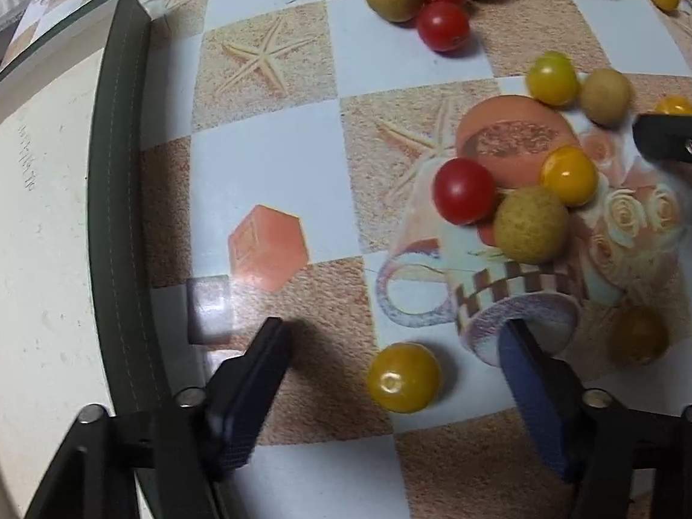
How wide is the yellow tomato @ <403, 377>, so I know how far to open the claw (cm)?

2.2 centimetres

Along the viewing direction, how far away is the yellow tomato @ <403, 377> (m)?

0.101 metres

